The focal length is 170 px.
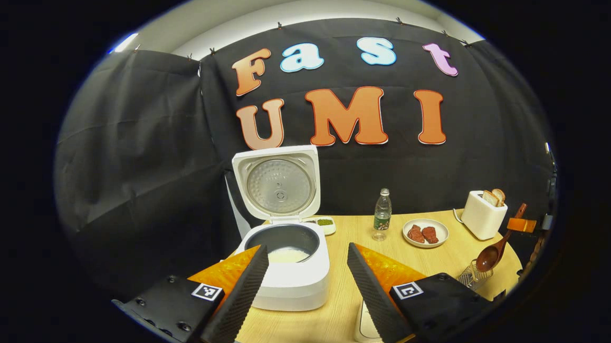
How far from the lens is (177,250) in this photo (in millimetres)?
610

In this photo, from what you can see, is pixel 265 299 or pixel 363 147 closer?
pixel 265 299

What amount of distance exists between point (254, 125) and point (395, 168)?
2.625 ft

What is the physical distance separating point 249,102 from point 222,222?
0.92 metres

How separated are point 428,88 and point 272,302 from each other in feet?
3.40

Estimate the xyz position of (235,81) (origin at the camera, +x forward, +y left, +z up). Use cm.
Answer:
(88.6, 44.8, 66.8)

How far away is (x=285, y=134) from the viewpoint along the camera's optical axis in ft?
2.83

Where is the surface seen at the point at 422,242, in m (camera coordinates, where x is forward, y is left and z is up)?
(0.450, -0.428, -0.285)

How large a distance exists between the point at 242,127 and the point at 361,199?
83.8 centimetres

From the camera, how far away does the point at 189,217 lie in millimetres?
751

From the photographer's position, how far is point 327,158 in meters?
0.81

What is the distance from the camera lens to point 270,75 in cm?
79.8

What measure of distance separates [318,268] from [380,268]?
22.4cm

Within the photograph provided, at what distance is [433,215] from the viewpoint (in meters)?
0.63

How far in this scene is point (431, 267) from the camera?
1.089 ft

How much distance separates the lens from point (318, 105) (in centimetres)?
74.7

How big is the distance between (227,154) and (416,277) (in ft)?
3.90

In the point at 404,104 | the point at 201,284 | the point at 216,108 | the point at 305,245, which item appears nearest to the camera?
the point at 201,284

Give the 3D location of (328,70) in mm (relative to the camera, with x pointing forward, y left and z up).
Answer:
(686, -115, 563)

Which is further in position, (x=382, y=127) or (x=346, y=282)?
(x=382, y=127)

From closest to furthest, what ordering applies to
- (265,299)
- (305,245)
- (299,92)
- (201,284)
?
(201,284), (265,299), (305,245), (299,92)

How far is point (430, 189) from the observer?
0.64m

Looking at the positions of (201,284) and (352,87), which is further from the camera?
(352,87)
